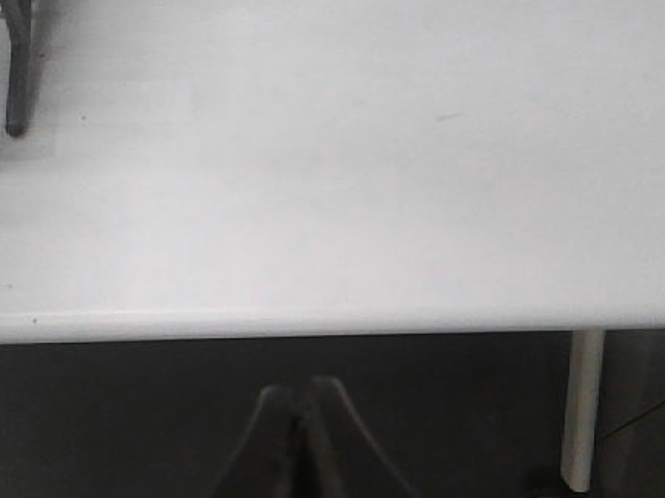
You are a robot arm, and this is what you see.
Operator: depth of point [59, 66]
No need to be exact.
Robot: About 44 cm.
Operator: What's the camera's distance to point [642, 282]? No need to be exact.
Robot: About 41 cm.
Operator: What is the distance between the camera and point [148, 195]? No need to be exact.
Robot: About 40 cm.
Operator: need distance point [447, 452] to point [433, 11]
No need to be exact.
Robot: About 77 cm.
